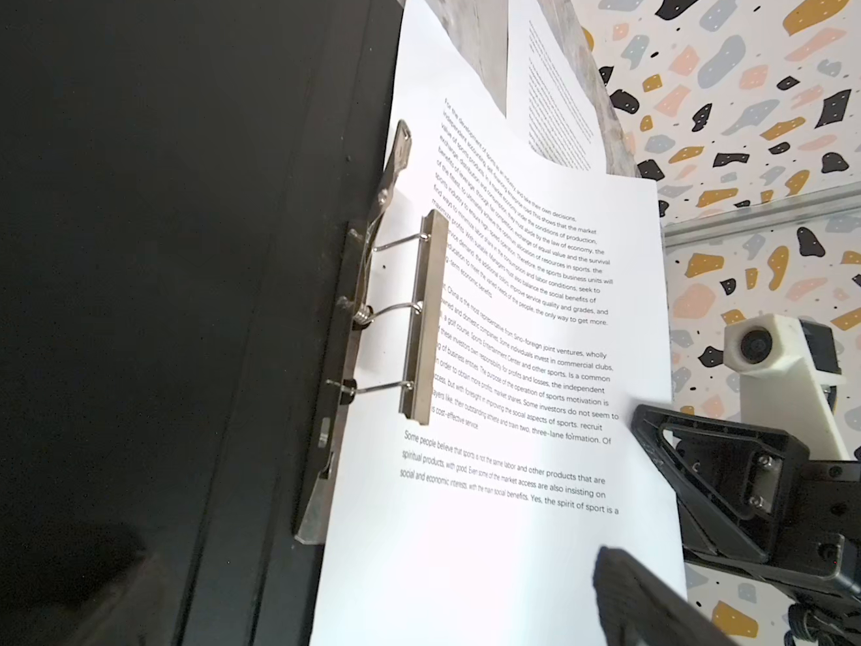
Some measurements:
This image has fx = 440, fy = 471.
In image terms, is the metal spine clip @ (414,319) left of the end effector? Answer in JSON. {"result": false}
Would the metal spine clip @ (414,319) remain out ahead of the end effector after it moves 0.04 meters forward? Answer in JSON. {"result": true}
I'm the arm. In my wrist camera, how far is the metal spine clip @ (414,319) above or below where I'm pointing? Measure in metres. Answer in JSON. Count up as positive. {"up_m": 0.027}
